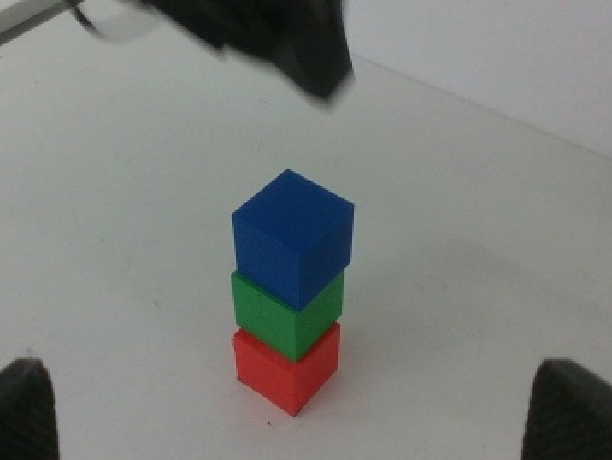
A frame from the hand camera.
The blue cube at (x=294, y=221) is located 0.30 m from the end effector's fingertips.
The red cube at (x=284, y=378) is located 0.38 m from the end effector's fingertips.
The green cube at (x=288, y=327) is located 0.34 m from the end effector's fingertips.
